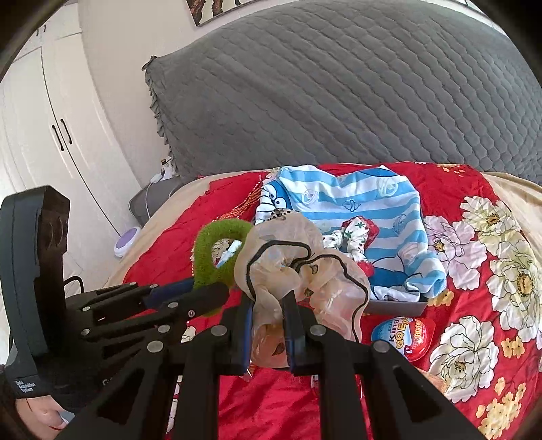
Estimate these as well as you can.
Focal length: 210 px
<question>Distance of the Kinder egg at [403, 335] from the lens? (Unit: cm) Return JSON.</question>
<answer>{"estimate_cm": 15.8}</answer>
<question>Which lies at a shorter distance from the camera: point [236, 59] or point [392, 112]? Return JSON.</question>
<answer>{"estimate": "point [392, 112]"}</answer>
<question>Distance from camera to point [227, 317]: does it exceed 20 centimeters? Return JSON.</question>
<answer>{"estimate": false}</answer>
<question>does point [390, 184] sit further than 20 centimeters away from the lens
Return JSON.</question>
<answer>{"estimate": true}</answer>
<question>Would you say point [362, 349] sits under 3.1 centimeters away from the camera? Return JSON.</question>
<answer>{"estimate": false}</answer>
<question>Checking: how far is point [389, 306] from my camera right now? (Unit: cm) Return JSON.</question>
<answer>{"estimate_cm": 20.2}</answer>
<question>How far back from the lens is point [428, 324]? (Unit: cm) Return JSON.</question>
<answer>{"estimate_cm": 16.1}</answer>
